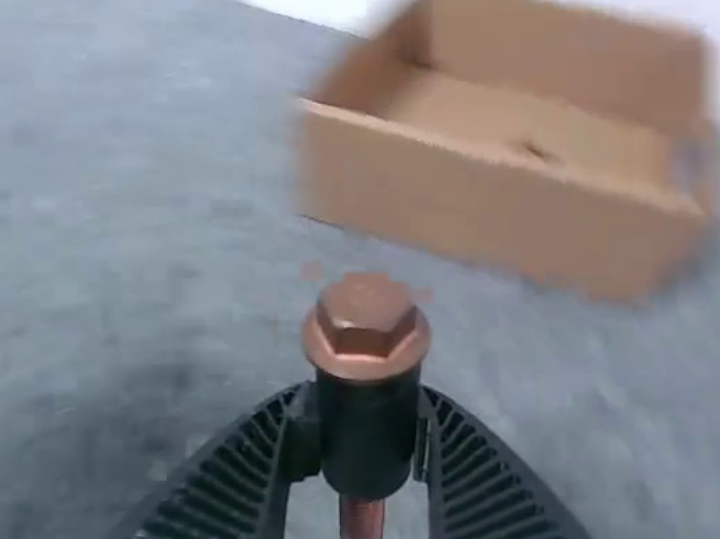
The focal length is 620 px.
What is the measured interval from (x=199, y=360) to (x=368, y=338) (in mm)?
184

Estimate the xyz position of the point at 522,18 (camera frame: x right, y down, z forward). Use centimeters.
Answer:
(10.5, -16.3, 40.5)

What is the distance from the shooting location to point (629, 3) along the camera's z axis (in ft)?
1.320

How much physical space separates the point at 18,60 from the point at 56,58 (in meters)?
0.022

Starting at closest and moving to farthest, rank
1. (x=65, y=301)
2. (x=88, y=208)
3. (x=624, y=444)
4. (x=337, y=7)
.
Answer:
(x=624, y=444), (x=65, y=301), (x=88, y=208), (x=337, y=7)

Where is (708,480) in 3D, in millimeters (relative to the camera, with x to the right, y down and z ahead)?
(137, 83, 237)

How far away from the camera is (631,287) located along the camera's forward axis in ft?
0.956

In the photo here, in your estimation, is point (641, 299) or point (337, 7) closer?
point (641, 299)

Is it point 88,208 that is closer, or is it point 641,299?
point 641,299

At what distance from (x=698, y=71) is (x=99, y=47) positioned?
1.270ft

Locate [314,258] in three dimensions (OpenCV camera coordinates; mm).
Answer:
(-23, -5, 311)

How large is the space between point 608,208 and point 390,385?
0.194 m

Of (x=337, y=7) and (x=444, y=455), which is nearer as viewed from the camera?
(x=444, y=455)

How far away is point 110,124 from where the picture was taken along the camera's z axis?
376 mm

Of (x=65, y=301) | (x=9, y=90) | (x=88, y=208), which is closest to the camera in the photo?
(x=65, y=301)

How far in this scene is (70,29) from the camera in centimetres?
44.4

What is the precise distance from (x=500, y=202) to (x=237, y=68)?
0.227m

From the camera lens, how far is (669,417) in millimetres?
256

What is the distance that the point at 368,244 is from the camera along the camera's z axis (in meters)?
0.319

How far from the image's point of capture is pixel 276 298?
293 millimetres

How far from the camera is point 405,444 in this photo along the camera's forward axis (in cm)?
11.6

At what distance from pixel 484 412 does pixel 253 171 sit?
188 millimetres

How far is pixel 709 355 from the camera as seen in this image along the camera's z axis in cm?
27.9
